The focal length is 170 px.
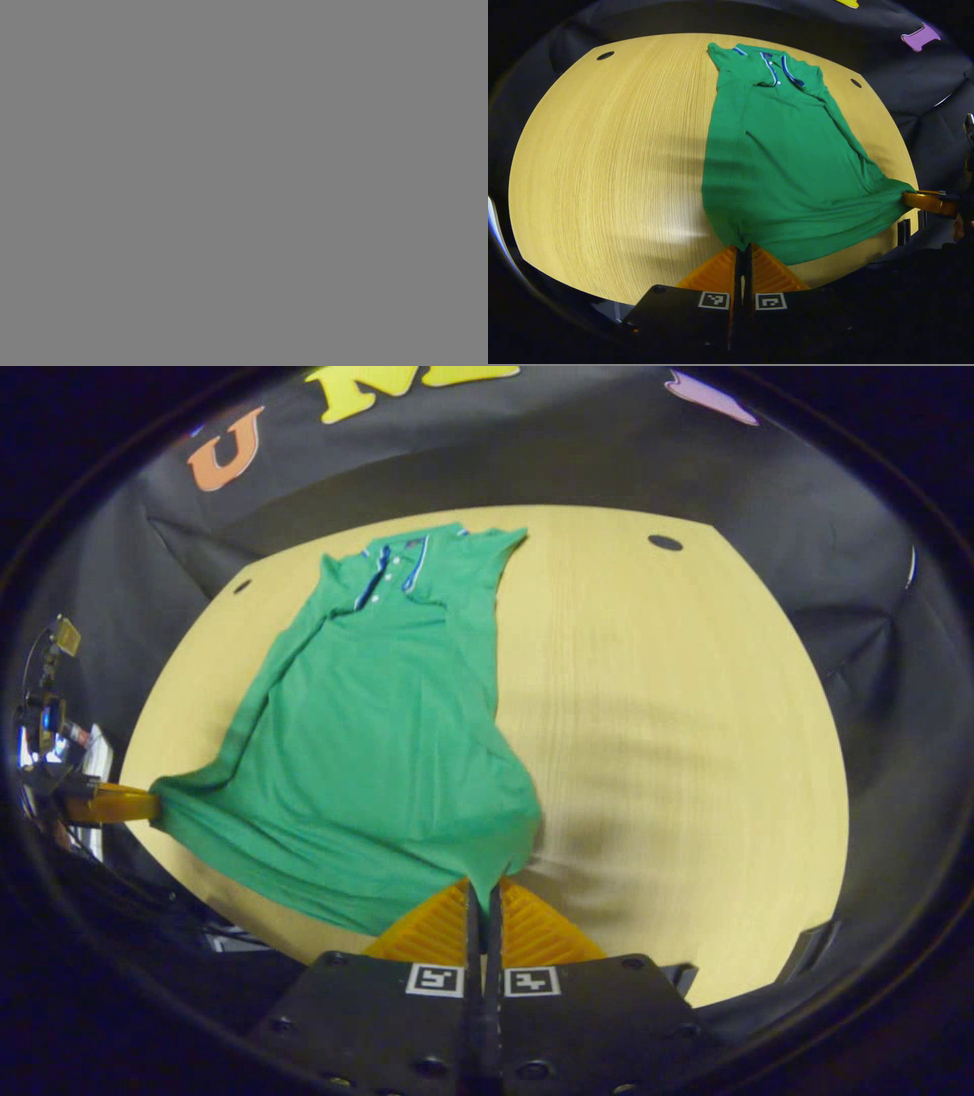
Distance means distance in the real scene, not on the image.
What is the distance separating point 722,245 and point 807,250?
0.363ft

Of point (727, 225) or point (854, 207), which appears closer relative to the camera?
point (727, 225)

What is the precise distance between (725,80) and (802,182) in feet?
0.709

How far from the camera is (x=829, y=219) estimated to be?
191 mm

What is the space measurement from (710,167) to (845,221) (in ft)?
0.706

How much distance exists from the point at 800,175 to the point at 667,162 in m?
0.169

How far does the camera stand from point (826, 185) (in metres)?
0.207

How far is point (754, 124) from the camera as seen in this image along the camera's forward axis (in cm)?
20.8

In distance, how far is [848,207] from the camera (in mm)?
200

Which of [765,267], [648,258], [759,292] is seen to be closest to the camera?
[759,292]

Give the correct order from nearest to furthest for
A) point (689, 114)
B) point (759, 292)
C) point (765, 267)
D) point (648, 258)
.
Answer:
1. point (759, 292)
2. point (765, 267)
3. point (648, 258)
4. point (689, 114)

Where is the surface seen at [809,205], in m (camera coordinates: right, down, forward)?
(0.102, 0.035, 0.193)

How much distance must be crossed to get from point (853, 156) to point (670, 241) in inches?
12.73

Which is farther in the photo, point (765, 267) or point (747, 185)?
point (747, 185)

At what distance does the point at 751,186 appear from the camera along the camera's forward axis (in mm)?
188

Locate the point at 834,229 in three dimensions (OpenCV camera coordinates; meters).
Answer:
(0.148, 0.077, 0.190)

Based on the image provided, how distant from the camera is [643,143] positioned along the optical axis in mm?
174

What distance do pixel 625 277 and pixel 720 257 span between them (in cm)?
14.9

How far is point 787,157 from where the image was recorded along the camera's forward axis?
0.205 m

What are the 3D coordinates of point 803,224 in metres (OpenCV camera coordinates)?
(0.091, 0.061, 0.184)

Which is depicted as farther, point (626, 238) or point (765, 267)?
point (626, 238)

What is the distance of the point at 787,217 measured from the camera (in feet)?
0.604

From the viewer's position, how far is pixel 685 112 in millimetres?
191
